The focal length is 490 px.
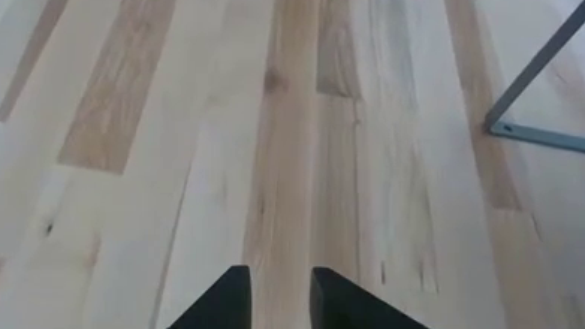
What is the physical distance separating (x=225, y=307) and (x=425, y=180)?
319 mm

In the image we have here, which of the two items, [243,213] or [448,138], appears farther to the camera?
[448,138]

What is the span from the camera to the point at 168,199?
0.315 meters

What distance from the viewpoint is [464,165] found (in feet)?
1.304

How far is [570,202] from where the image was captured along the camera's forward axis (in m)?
0.400

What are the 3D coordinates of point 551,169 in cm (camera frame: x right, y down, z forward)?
(20.7, 0.5, 41.7)

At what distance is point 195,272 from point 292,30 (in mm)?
255

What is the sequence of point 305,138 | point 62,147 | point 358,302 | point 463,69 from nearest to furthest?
point 358,302
point 62,147
point 305,138
point 463,69

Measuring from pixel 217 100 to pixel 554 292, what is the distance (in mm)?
274

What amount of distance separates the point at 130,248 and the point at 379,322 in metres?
0.241

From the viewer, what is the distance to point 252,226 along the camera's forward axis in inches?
12.54

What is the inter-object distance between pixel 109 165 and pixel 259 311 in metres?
0.141

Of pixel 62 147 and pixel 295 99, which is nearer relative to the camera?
pixel 62 147

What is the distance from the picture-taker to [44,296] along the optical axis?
0.842 ft

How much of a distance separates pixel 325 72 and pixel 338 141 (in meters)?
0.076

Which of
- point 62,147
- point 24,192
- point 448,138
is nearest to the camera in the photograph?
point 24,192

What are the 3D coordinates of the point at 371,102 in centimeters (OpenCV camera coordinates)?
(6.4, -5.1, 41.8)

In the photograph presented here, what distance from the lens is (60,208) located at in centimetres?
29.2

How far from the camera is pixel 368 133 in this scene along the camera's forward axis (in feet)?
1.296

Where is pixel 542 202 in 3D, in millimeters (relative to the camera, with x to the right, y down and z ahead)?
(189, 30, 393)

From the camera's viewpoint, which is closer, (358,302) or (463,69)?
(358,302)

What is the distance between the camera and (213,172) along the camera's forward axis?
0.337 metres

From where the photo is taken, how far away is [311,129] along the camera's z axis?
38.4 centimetres
